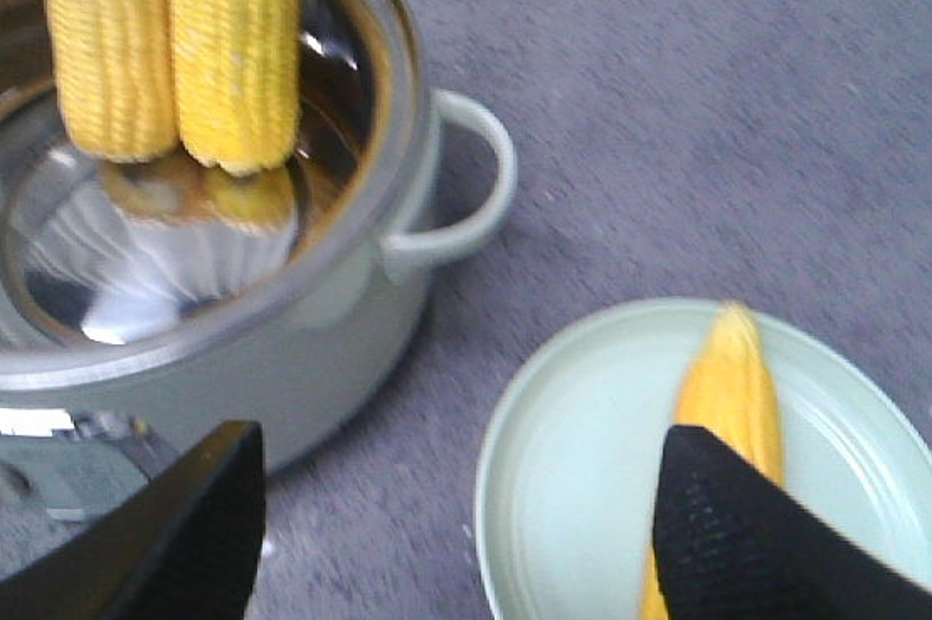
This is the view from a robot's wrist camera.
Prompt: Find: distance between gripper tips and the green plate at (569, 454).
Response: 25.4 cm

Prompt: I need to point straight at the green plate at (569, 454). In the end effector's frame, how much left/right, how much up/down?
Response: right: 4.7 cm, down: 13.2 cm

